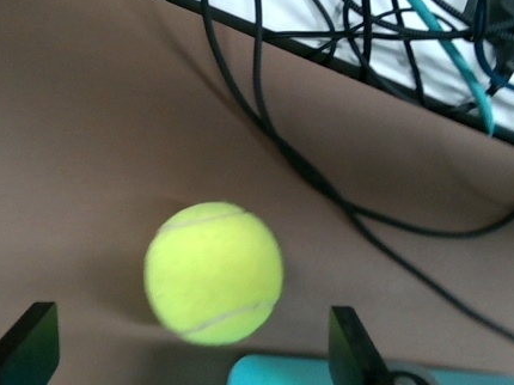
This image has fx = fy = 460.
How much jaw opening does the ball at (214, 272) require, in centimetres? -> around 6.4 cm
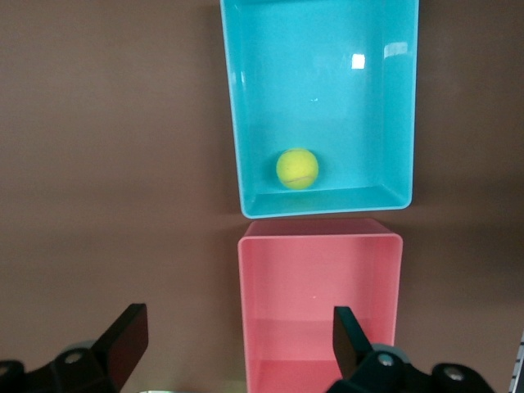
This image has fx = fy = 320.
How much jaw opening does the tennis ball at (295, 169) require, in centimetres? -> around 6.5 cm
